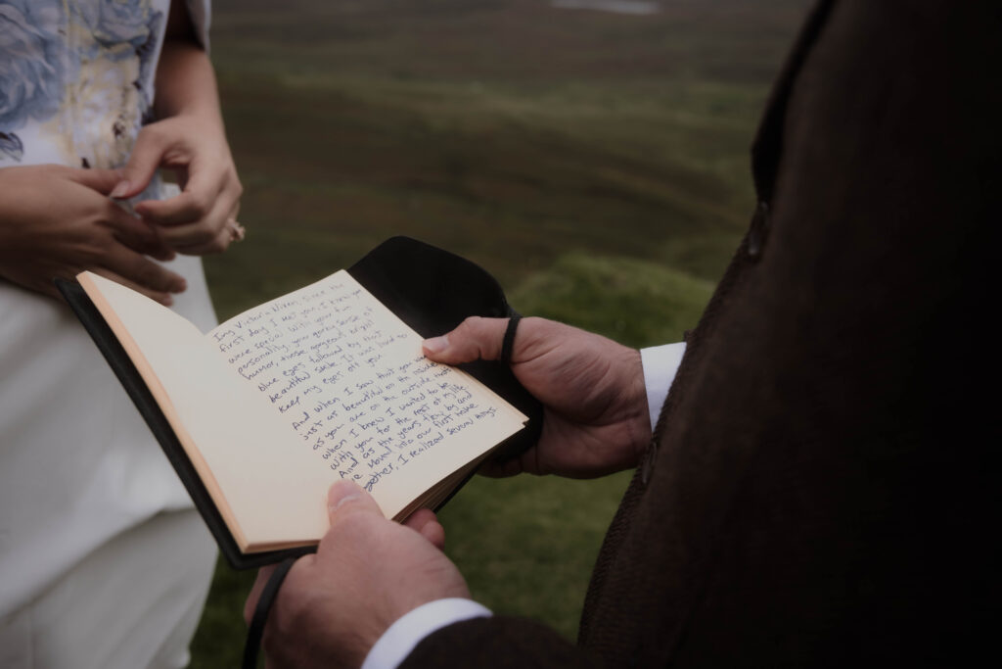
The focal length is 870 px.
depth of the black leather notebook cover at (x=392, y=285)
roughly 51.3cm
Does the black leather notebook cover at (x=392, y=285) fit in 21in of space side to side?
yep
